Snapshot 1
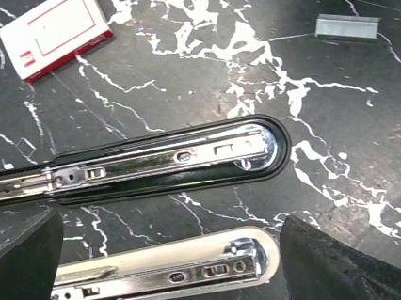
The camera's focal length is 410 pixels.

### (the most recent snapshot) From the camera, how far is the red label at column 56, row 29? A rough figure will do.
269 millimetres.

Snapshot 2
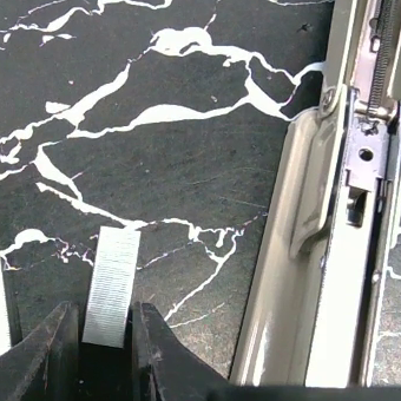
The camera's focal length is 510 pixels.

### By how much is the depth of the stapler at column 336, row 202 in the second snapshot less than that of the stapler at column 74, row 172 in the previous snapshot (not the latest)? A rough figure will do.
114 millimetres.

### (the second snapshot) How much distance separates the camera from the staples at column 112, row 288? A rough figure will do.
154 millimetres.

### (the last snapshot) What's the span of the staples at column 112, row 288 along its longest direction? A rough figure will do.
36 millimetres.

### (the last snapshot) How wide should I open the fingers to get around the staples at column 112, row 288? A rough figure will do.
13 millimetres.

